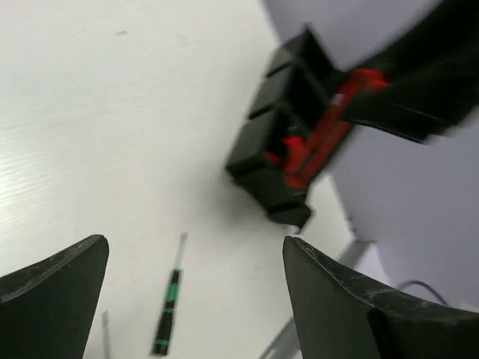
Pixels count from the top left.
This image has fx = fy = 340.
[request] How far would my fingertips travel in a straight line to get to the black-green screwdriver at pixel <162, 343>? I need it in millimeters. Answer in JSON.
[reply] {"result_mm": 257}
